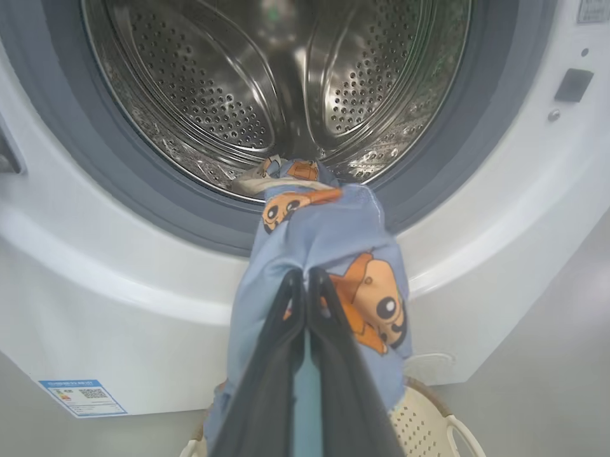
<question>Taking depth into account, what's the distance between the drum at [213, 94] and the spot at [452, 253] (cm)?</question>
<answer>45.6 cm.</answer>
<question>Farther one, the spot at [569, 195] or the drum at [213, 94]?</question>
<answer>The drum at [213, 94].</answer>
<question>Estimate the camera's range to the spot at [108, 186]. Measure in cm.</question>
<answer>23.2 cm.</answer>
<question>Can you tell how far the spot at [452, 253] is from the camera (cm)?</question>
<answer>30.8 cm.</answer>
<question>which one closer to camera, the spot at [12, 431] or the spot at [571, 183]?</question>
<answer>The spot at [571, 183].</answer>
